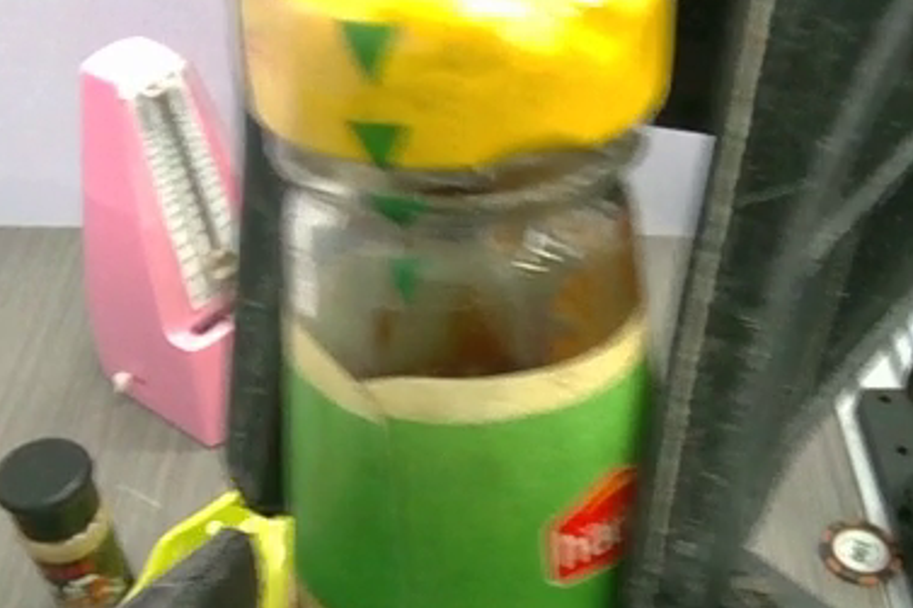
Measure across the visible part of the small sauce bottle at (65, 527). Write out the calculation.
True size: about 3.5 cm
Edge pixels: (27, 549), (103, 506)
Size in the image = sqrt((103 - 27)^2 + (549 - 506)^2) = 87 px
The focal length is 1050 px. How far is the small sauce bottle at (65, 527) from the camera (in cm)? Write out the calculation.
Depth = focal length * true size / size in the image = 1050 * 3.5 / 87 = 42.2 cm
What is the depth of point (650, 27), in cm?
7.7
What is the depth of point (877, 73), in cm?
8.7
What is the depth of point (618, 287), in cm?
8.8
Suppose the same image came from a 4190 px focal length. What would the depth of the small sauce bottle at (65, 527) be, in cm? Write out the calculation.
Depth = focal length * true size / size in the image = 4190 * 3.5 / 87 = 168.6 cm
